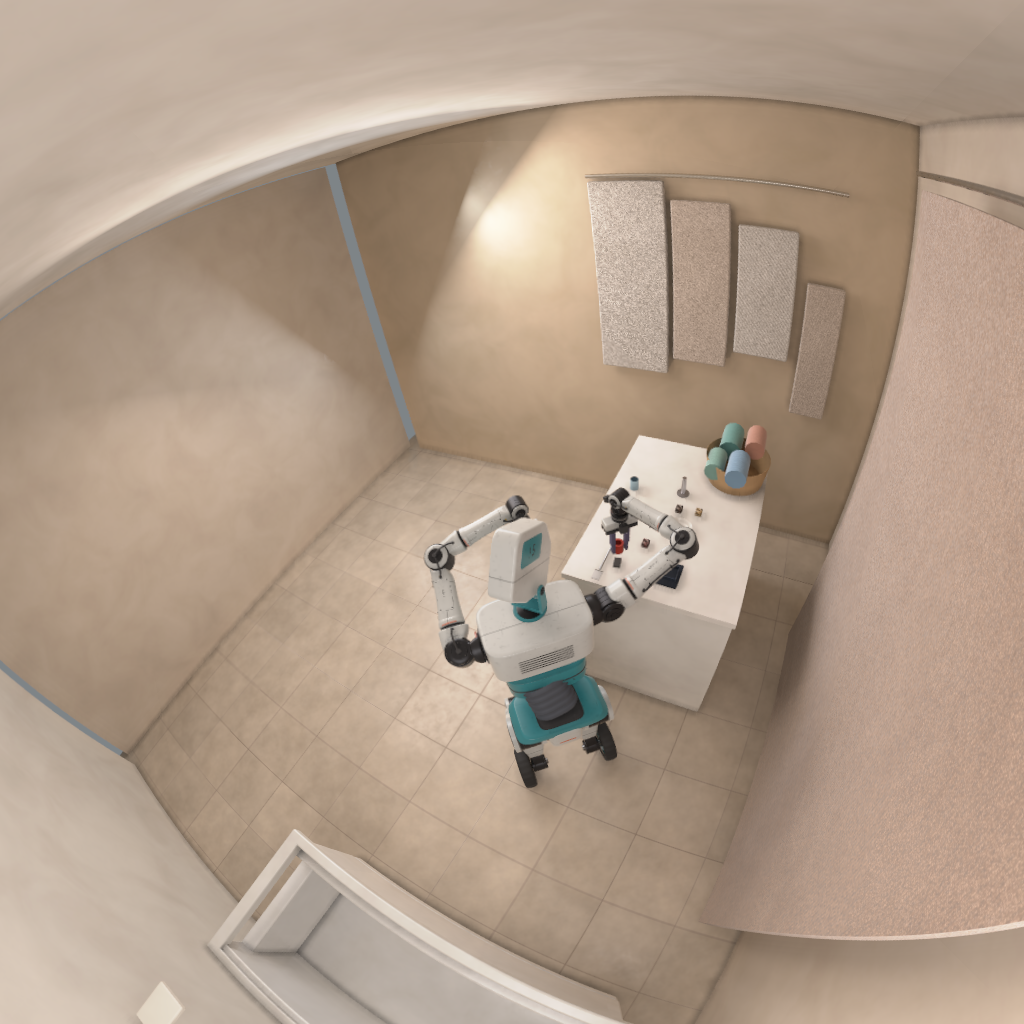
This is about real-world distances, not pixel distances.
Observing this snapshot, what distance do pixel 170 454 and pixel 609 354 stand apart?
2738 millimetres

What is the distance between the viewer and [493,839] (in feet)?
6.001

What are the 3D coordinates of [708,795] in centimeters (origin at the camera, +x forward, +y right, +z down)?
(180.5, 92.1, 132.9)

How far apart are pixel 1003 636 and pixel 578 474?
10.419 feet

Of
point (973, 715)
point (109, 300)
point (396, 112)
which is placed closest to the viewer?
point (973, 715)

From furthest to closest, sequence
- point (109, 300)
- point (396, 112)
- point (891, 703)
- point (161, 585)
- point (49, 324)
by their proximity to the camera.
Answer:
point (161, 585) → point (109, 300) → point (49, 324) → point (396, 112) → point (891, 703)

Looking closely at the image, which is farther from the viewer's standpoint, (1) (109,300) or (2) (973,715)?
(1) (109,300)

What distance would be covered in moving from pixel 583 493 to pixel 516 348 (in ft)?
3.838

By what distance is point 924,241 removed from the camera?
824mm

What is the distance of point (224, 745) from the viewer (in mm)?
2301

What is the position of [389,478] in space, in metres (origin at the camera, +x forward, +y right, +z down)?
(4.016, -1.068, -0.292)

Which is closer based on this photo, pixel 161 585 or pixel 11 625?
pixel 11 625

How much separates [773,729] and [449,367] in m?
3.154

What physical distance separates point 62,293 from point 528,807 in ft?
11.561

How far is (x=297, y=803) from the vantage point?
202.4 cm

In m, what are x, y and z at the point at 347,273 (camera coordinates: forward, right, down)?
(3.148, -1.259, -1.826)

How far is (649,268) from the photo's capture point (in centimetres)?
216.5

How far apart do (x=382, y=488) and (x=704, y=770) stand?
126.30 inches

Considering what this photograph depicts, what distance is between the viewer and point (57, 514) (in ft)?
5.699

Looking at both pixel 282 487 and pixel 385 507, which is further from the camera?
pixel 385 507

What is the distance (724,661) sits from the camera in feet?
7.568

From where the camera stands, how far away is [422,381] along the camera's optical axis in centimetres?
368.3

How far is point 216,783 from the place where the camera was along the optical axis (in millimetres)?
2108
